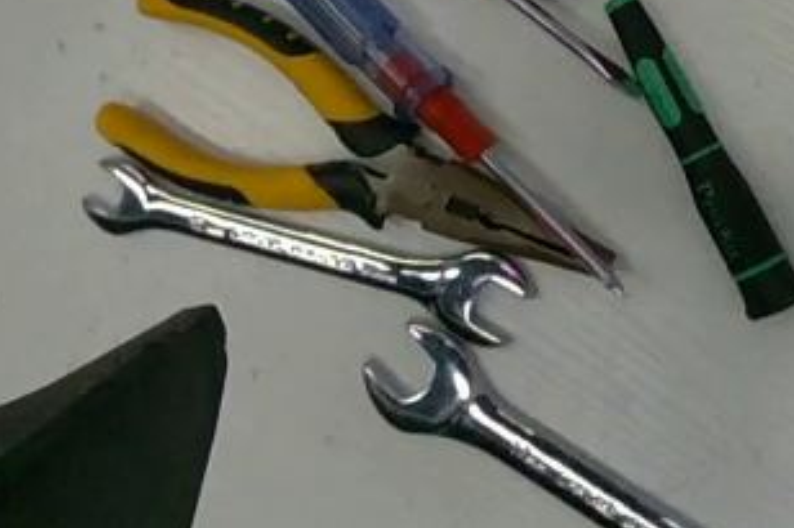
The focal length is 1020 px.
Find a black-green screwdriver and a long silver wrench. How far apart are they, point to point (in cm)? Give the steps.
Black-green screwdriver: at (723, 199), depth ~ 27.6 cm
Long silver wrench: at (444, 284), depth ~ 30.4 cm
Offset across the image ~ 8.2 cm
Depth offset = 30.4 - 27.6 = 2.8 cm
Distance = sqrt(offset across the image**2 + depth offset**2) = sqrt(8.2**2 + 2.8**2) = 8.7 cm
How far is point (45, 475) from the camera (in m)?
0.095
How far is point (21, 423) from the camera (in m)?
0.099
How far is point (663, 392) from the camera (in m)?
0.297
